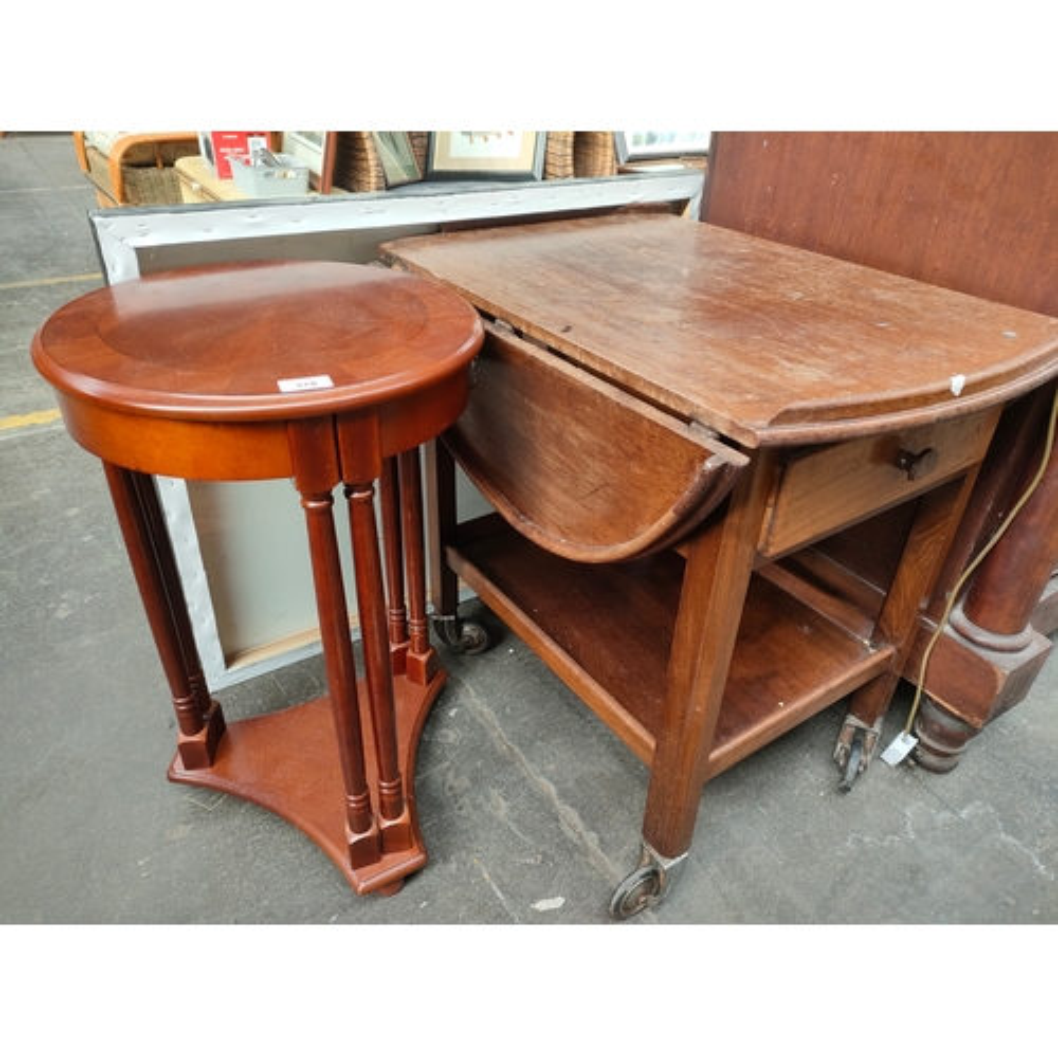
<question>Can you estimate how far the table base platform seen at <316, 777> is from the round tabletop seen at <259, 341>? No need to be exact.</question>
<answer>About 0.6 m apart.</answer>
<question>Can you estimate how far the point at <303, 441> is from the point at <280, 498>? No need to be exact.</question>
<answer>About 0.6 m apart.</answer>
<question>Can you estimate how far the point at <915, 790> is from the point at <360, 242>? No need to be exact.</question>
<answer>About 1.1 m apart.</answer>
